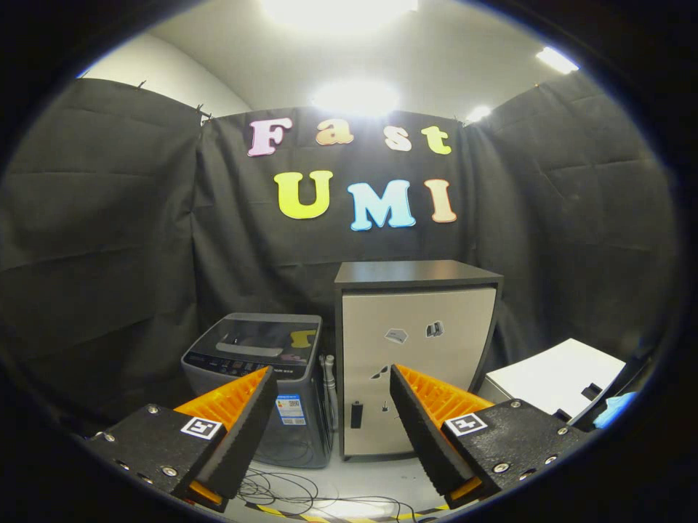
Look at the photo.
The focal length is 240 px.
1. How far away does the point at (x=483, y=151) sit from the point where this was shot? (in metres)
1.211 m
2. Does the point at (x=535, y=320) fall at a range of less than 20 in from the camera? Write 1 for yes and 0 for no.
0
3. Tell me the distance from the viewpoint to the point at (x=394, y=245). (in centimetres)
127.1 cm
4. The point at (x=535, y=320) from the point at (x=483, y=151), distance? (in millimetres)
1199 mm
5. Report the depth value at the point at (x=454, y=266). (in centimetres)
63.7 cm
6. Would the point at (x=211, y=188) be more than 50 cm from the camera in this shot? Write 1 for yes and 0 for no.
1
